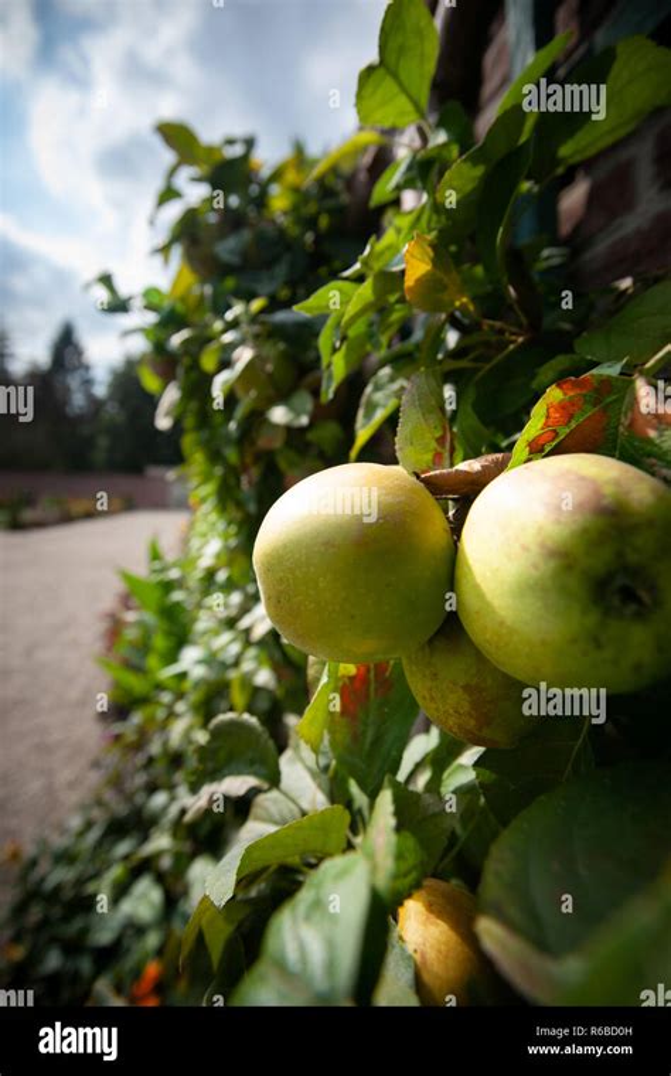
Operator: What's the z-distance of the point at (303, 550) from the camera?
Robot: I'd say 25.4 centimeters.
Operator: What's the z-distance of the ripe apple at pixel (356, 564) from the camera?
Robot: I'd say 24.7 centimeters.
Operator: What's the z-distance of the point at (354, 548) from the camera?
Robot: I'd say 24.8 centimeters.
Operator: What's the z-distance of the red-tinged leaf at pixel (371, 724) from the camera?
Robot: I'd say 34.5 centimeters.
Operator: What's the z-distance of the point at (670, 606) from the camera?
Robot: I'd say 21.0 centimeters.
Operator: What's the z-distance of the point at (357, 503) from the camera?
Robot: I'd say 25.4 centimeters.
